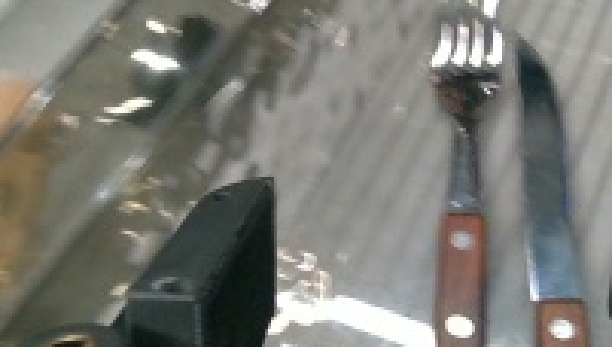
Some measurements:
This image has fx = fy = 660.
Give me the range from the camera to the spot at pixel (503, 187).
210 mm

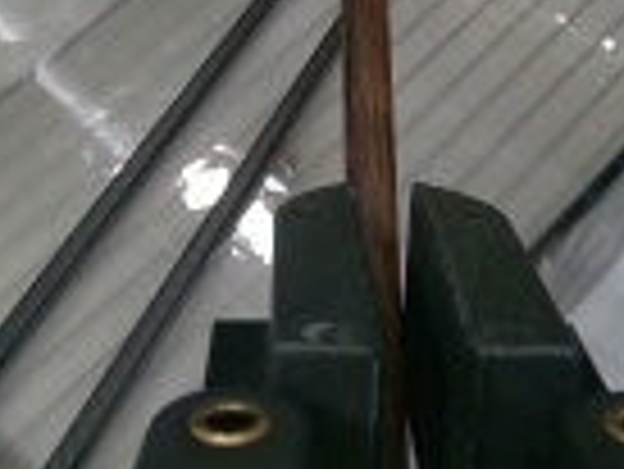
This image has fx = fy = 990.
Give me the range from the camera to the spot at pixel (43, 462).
219 mm

